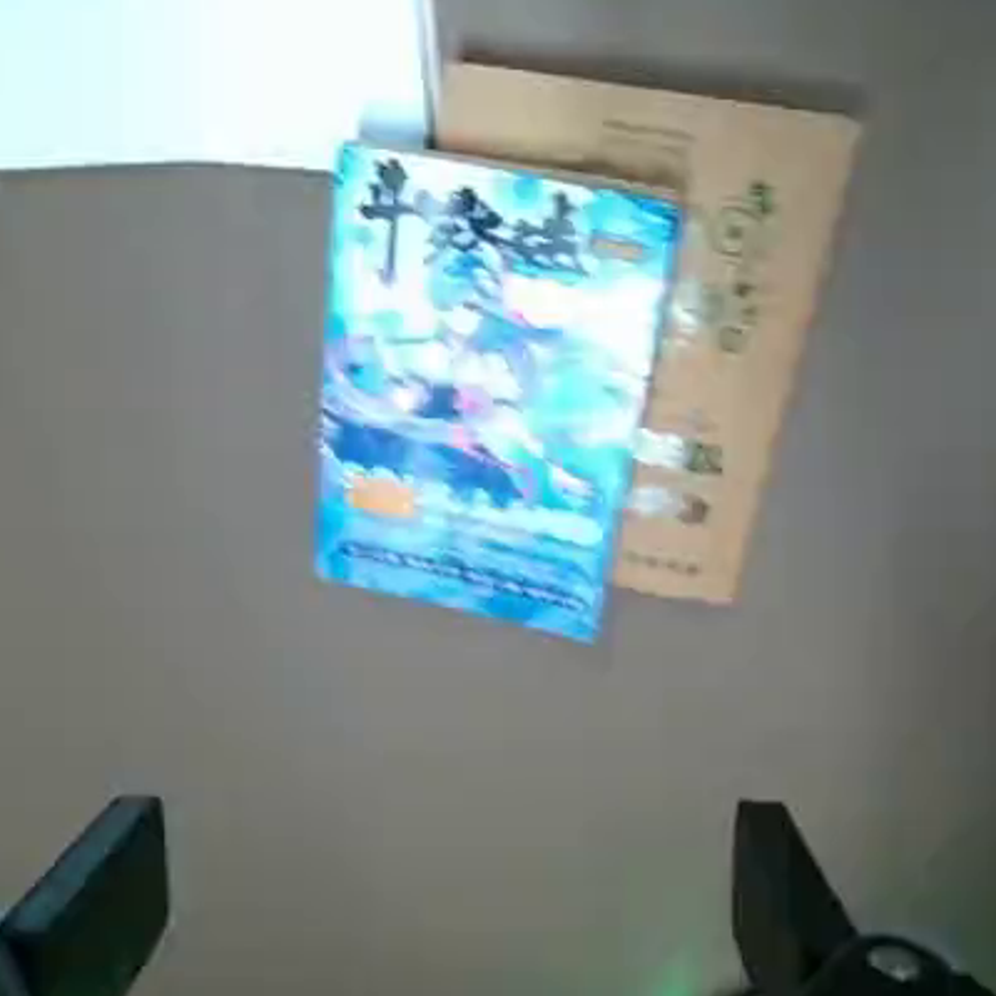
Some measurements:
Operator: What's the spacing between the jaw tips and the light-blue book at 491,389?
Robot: 289 mm.
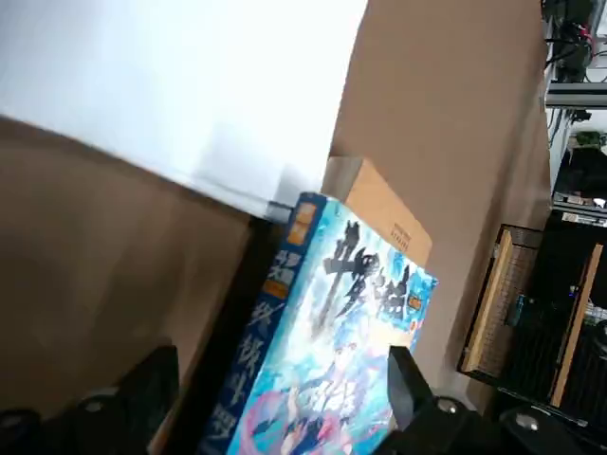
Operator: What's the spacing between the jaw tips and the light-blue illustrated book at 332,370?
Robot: 35 mm.
